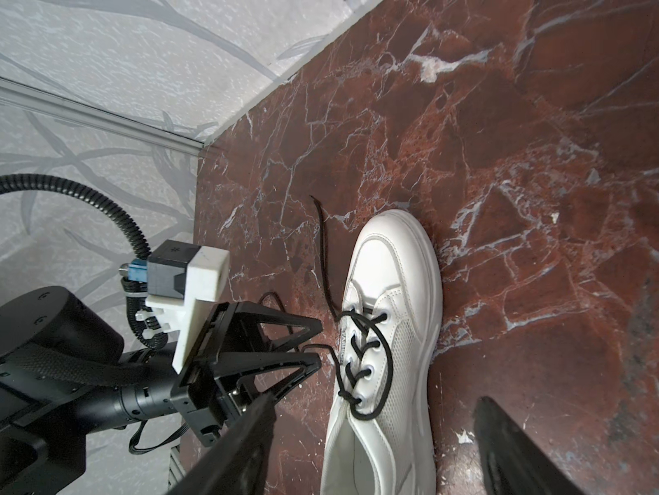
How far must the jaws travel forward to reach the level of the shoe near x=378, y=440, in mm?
50 mm.

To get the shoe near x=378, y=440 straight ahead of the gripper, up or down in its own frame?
Down.

